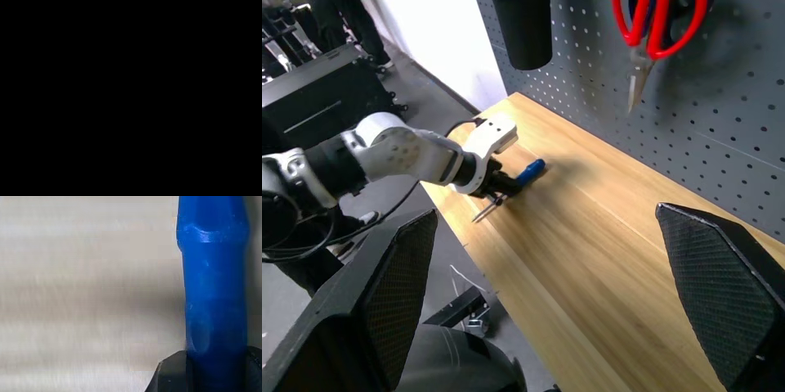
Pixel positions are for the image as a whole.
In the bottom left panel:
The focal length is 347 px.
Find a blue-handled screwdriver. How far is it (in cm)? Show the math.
Location: (212, 276)
Edge pixels: (186, 333), (246, 333)
Apparent size = 246 - 186 = 60 px
Real size ≈ 1.6 cm
Distance from the camera = focal length · real size / apparent size = 347 · 1.6 / 60 = 9.3 cm
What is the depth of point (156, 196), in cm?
11.8
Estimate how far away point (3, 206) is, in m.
0.12
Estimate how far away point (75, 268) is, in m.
0.12
